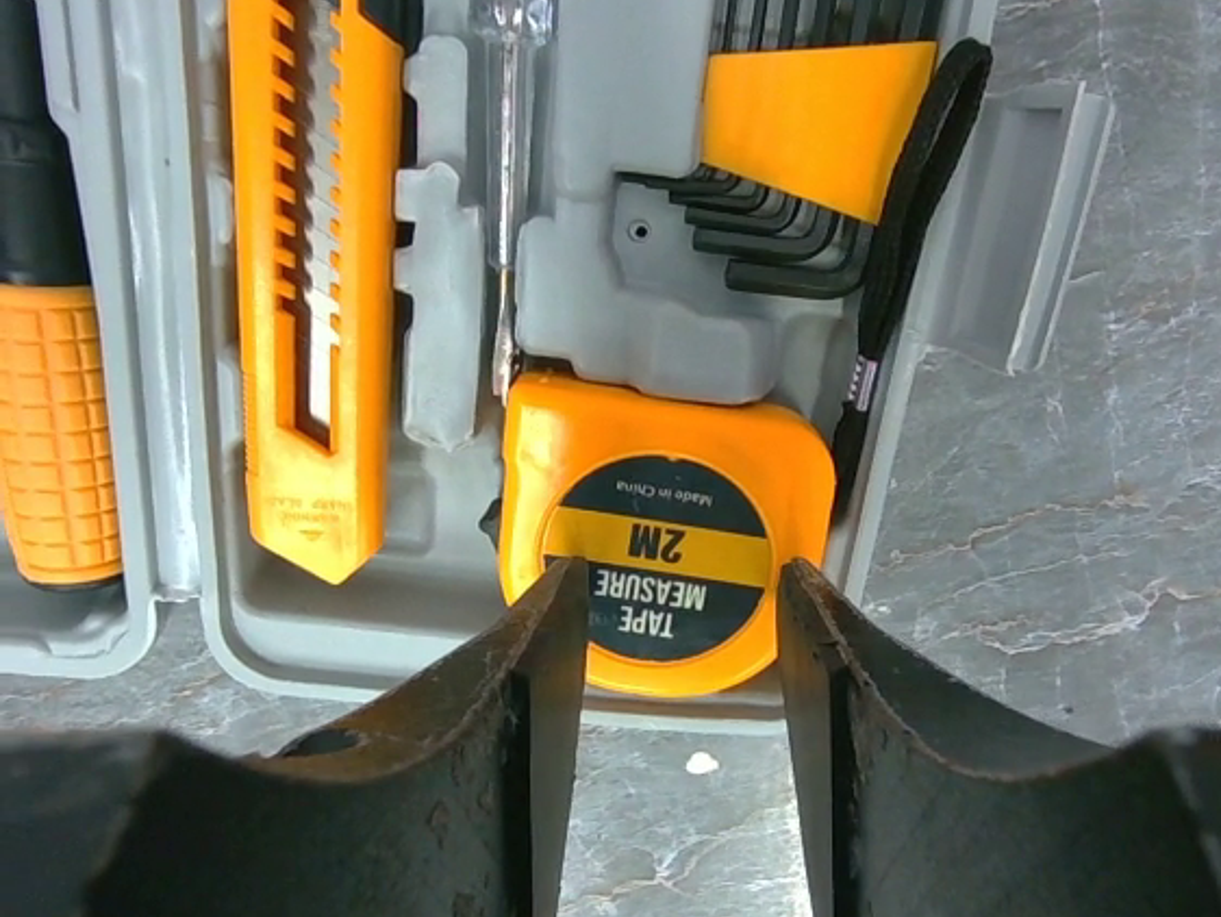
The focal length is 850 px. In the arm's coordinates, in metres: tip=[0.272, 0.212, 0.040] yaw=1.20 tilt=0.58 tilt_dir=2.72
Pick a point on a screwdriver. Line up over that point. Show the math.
Screwdriver: pixel (55, 437)
Spot straight below the gripper: (679, 574)
Error right in the image ≈ -0.104 m
Error up in the image ≈ 0.027 m
Image right, in the arm's axes = (cos(yaw), sin(yaw)) = (cos(1.20), sin(1.20)) = (0.362, 0.932)
Image up, in the arm's axes = (-sin(yaw), cos(yaw)) = (-0.932, 0.362)
Move = error right × image right + error up × image up = -0.104 × (0.362, 0.932) + 0.027 × (-0.932, 0.362) = (-0.063, -0.087) m
New position = tip + move = (0.272, 0.212) + (-0.063, -0.087) = (0.209, 0.125) m
Length of the move = √((-0.063)² + (-0.087)²) = 0.107 m
Lined up before the move (within 0.02 m)? 0.107 ≥ 0.02, so no
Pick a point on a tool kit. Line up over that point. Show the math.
Tool kit: pixel (457, 270)
Spot straight below the gripper: (679, 574)
Error right in the image ≈ -0.036 m
Error up in the image ≈ 0.052 m
Image right, in the arm's axes = (cos(yaw), sin(yaw)) = (cos(1.20), sin(1.20)) = (0.362, 0.932)
Image up, in the arm's axes = (-sin(yaw), cos(yaw)) = (-0.932, 0.362)
Move = error right × image right + error up × image up = -0.036 × (0.362, 0.932) + 0.052 × (-0.932, 0.362) = (-0.061, -0.015) m
New position = tip + move = (0.272, 0.212) + (-0.061, -0.015) = (0.211, 0.197) m
Length of the move = √((-0.061)² + (-0.015)²) = 0.063 m
Lined up before the move (within 0.02 m)? 0.063 ≥ 0.02, so no
